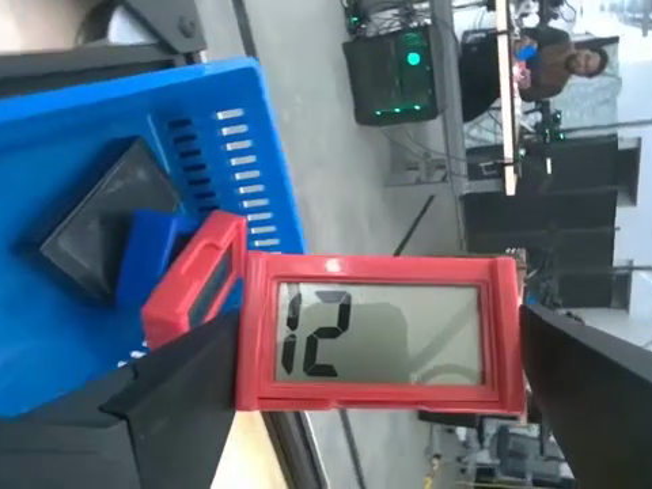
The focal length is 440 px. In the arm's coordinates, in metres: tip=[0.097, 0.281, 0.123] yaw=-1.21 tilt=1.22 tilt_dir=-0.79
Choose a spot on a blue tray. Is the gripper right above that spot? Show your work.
Blue tray: pixel (76, 151)
Going straight down, the gripper lands at: (390, 326)
Gap right in the picture ≈ 0.013 m (as if seen from straight overhead; perspective puts the point's pixel left of the landing spot)
Gap up in the picture ≈ 0.062 m
Picture right, in the arm's axes = (cos(yaw), sin(yaw)) = (cos(-1.21), sin(-1.21)) = (0.353, -0.936)
Picture up, in the arm's axes = (-sin(yaw), cos(yaw)) = (0.936, 0.353)
Move = gap right × picture right + gap up × picture up = 0.013 × (0.353, -0.936) + 0.062 × (0.936, 0.353) = (0.063, 0.010) m
Goal = tip + move = (0.097, 0.281) + (0.063, 0.010) = (0.160, 0.291) m
Length of the move = √(0.063² + 0.010²) = 0.064 m
Lined up (within 0.02 m)? 0.064 ≥ 0.02, so no
